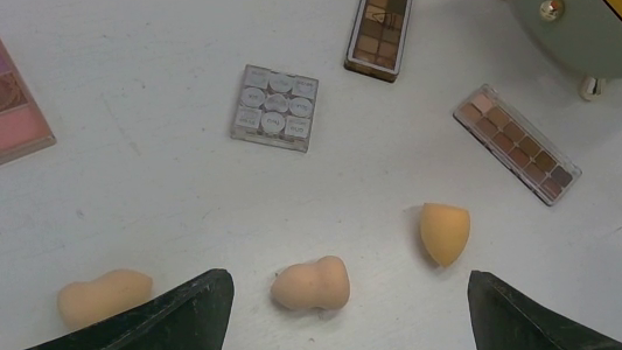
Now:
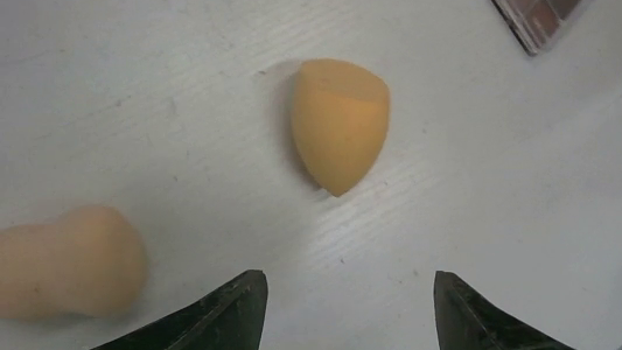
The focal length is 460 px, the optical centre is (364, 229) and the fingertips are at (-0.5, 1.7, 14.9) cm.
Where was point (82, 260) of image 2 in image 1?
[330, 276]
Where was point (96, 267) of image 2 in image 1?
[335, 280]
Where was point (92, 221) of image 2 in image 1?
[334, 262]
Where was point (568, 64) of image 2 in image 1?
[574, 211]
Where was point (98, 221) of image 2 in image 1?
[336, 261]
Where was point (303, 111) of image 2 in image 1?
[427, 219]
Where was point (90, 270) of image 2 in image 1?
[333, 281]
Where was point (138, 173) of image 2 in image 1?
[345, 252]
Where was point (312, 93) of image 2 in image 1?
[431, 211]
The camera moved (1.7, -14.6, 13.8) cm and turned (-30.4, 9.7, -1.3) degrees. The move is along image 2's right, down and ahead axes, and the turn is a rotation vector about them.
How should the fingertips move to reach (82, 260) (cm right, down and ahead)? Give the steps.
In image 1: (330, 276)
Lens distortion: small
Without the rotation = (330, 276) rotated by (30.4, -9.7, 1.3) degrees = (243, 14)
Parallax in y = 14 - 260 = -246 px
Pixels from centre = 14 - 229 = -215 px
Depth = (focal length · move down - pixels from centre · move ahead) / parallax = (460 · (-14.6) - (-215) · 13.8) / (-246) = (-6716 - (-2967)) / (-246) = -3749 / (-246) = 15.2 cm
Right of the camera = (x - centre x) · depth / focal length = (82 - 364) · 15.2 / 460 = -9.3 cm
Down from the camera = (y - centre y) · depth / focal length = (260 - 229) · 15.2 / 460 = 1.0 cm
Offset = (right, down, depth) - fingertips = (-9.3, 1.0, 15.2) - (-0.5, 1.7, 14.9) = (-8.8, -0.7, 0.3) cm
Between the fingers? no
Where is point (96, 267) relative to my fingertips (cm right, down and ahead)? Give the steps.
In image 1: (335, 280)
Lens distortion: small
Without the rotation = (335, 280) rotated by (30.4, -9.7, 1.3) degrees = (249, 19)
Parallax in y = 19 - 267 = -248 px
Pixels from centre = 19 - 229 = -210 px
Depth = (focal length · move down - pixels from centre · move ahead) / parallax = (460 · (-14.6) - (-210) · 13.8) / (-248) = (-6716 - (-2898)) / (-248) = -3818 / (-248) = 15.4 cm
Right of the camera = (x - centre x) · depth / focal length = (96 - 364) · 15.4 / 460 = -9.0 cm
Down from the camera = (y - centre y) · depth / focal length = (267 - 229) · 15.4 / 460 = 1.3 cm
Offset = (right, down, depth) - fingertips = (-9.0, 1.3, 15.4) - (-0.5, 1.7, 14.9) = (-8.5, -0.4, 0.5) cm
Between the fingers? no
